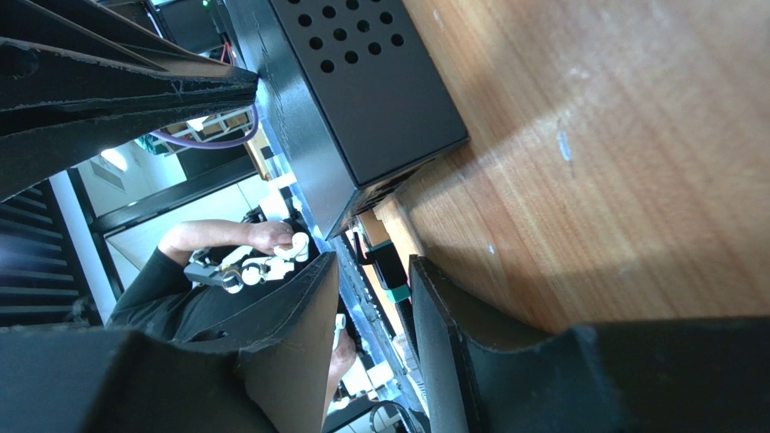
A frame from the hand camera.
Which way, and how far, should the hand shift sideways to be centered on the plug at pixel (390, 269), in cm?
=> right: 0.4cm
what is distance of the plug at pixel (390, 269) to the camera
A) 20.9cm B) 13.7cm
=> B
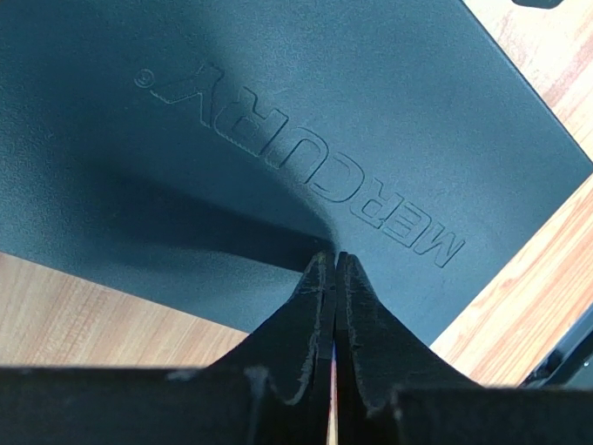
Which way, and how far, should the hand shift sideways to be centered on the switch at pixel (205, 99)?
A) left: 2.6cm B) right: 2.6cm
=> A
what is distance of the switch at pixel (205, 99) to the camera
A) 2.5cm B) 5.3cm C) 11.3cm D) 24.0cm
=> C
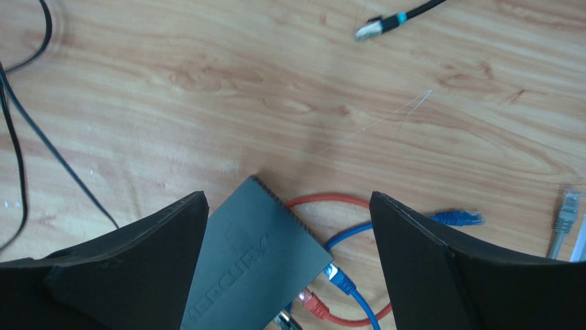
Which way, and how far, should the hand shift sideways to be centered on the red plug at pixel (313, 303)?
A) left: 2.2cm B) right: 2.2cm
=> B
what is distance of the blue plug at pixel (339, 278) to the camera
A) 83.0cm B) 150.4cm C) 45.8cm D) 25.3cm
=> D
